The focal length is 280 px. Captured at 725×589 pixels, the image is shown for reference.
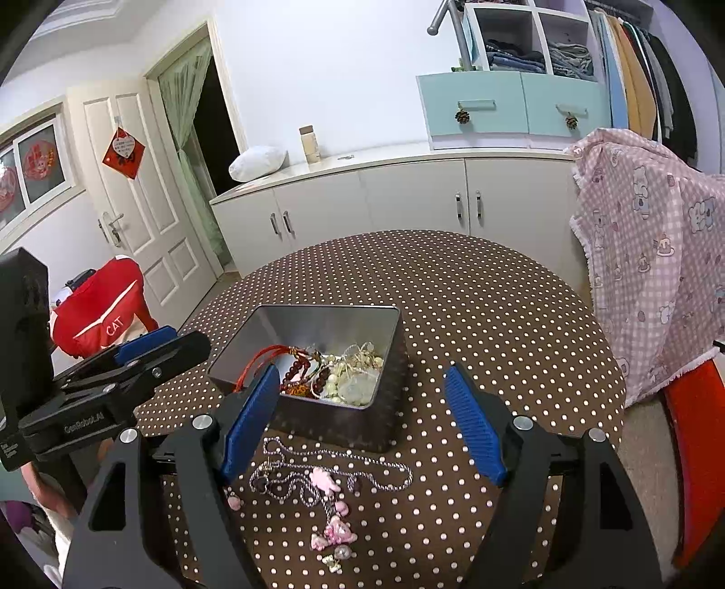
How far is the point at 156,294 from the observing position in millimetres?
1545

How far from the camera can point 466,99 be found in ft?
2.40

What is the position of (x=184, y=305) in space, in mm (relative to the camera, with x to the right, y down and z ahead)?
(-1350, 81, 1812)

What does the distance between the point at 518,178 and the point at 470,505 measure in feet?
3.04

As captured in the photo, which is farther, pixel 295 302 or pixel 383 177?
pixel 383 177

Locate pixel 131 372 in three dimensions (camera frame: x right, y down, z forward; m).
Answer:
(-0.108, 0.036, 0.094)

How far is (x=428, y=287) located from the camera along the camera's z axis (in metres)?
0.34

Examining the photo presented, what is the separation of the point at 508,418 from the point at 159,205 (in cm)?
224.5

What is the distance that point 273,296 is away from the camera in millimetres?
406

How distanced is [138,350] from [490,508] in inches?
10.94

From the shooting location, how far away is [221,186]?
84.41 inches

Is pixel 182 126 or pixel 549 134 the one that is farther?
pixel 182 126

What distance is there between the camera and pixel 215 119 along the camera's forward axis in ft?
5.47

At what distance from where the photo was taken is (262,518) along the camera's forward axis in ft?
0.49

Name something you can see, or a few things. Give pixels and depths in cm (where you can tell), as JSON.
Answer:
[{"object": "red garment", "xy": [104, 307]}, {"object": "round polka-dot table", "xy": [475, 294], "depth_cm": 31.0}, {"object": "metal tin", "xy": [326, 322], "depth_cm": 24.9}, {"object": "pink checked cloth", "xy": [648, 272]}]

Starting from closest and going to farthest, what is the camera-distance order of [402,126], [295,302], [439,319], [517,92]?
[439,319], [295,302], [517,92], [402,126]

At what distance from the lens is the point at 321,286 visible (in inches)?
15.65

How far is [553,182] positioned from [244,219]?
1.26 metres
